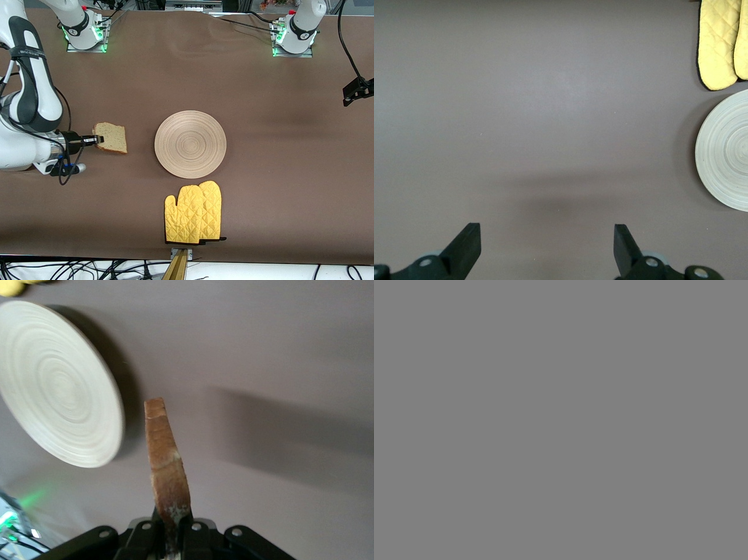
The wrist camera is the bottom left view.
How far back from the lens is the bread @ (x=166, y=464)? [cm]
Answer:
12.3
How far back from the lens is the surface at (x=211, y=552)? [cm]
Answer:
9.4
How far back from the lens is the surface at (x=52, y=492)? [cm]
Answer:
67.9
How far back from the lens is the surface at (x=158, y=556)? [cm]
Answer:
12.2
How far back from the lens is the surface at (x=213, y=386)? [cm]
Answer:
32.4
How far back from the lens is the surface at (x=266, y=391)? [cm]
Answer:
29.6
